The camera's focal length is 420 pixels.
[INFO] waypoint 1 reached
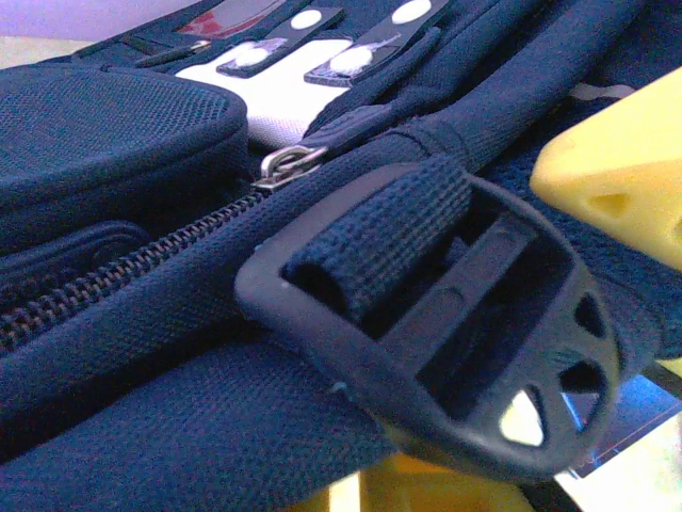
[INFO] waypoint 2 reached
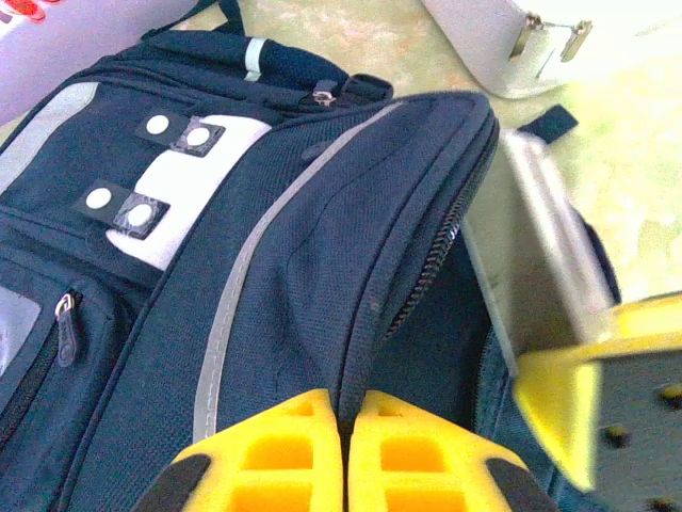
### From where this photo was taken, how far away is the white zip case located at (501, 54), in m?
0.323 meters.

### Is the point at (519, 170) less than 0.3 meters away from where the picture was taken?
Yep.

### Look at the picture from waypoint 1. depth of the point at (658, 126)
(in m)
0.061 meters.

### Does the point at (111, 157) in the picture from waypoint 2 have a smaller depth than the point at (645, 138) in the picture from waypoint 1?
Nope.

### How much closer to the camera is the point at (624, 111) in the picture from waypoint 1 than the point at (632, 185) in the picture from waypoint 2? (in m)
0.268 meters.

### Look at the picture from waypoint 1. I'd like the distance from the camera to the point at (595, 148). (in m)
0.067 meters.

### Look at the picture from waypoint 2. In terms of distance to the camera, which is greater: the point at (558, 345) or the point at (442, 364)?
The point at (442, 364).

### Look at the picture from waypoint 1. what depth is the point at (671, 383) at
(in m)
0.074 meters.

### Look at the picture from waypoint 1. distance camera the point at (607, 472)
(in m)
0.303 meters.

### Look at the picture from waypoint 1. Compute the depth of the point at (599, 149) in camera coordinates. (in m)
0.066 meters.

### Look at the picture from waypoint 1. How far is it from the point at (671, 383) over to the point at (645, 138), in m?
0.044 meters.

